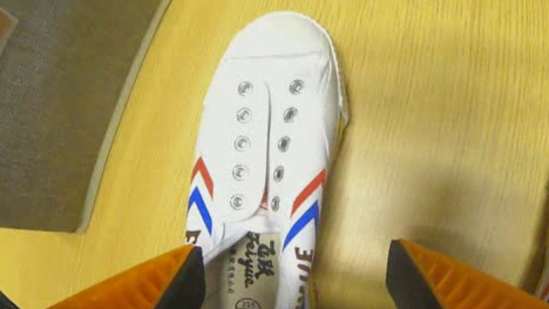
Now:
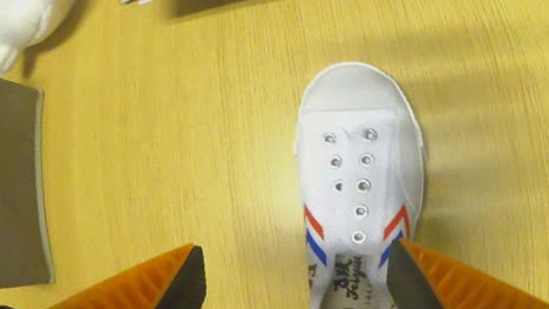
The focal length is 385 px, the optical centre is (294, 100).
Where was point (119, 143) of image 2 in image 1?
hidden
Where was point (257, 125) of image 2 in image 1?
[503, 123]
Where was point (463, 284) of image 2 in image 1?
on the gripper
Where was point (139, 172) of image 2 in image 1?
hidden
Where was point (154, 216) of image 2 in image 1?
hidden
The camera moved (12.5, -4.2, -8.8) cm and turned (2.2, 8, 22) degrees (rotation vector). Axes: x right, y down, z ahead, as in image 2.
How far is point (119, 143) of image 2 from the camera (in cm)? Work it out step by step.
Match in image 1: hidden, so can't triangulate
Estimated depth ≈ 35.0 cm
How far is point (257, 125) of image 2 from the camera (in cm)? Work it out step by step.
Match in image 1: (503, 123)
Lens distortion: too large to triangulate
Estimated depth ≈ 31.0 cm
